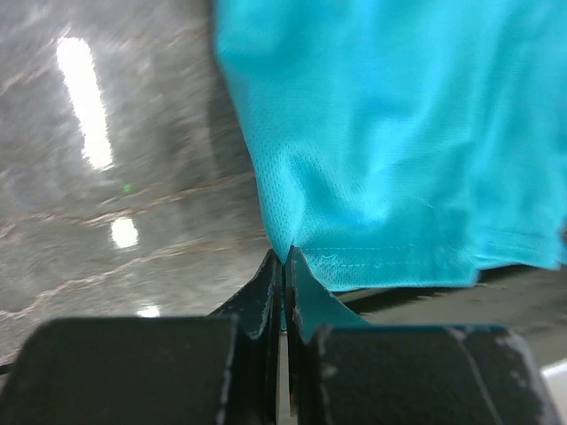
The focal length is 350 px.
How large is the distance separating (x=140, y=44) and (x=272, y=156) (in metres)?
0.06

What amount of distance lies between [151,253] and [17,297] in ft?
0.19

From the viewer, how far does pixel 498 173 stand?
0.18 metres

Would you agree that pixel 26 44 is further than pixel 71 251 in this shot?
No

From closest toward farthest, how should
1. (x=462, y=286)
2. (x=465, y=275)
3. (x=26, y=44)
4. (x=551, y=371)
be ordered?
(x=26, y=44), (x=465, y=275), (x=462, y=286), (x=551, y=371)

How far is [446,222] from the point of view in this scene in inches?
7.05

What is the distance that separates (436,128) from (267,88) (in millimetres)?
84

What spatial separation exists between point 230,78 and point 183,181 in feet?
0.15

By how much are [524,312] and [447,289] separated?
0.09 metres

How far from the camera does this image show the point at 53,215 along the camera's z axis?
0.446 ft

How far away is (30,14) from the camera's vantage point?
110 millimetres

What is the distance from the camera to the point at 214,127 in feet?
0.46

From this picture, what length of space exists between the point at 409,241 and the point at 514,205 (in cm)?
6.9

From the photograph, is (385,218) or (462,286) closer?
(385,218)

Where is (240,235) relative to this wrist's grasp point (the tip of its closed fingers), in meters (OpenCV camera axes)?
(-0.021, -0.008, 0.015)

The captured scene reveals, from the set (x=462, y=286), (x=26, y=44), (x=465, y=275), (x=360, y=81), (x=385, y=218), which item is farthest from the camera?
(x=462, y=286)

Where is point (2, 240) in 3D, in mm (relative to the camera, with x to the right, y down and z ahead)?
(-112, 10, 134)

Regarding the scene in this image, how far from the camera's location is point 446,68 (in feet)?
0.50

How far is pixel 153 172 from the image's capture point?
0.14 m

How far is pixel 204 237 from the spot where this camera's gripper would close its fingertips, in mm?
39

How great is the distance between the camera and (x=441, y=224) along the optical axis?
0.586 feet

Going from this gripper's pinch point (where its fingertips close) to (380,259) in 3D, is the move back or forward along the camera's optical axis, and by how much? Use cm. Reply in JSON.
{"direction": "forward", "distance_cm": 1.9}

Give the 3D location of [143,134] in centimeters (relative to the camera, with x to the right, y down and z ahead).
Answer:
(-5.6, -3.1, 13.4)

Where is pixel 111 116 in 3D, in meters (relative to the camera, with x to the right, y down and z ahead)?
(-0.066, -0.036, 0.128)

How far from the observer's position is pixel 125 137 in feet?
0.43

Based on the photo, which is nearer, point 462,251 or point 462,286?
point 462,251

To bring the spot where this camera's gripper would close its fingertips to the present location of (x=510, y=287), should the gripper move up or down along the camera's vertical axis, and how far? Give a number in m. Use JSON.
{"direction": "down", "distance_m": 0.034}
